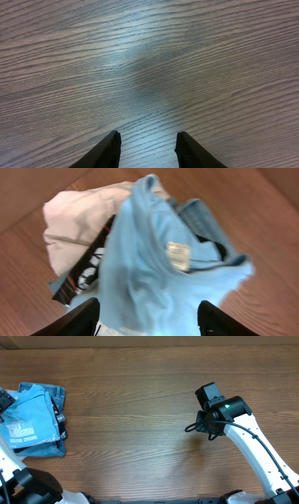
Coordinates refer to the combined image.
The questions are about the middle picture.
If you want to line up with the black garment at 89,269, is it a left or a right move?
Left.
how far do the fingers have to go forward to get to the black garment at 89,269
12.4 centimeters.
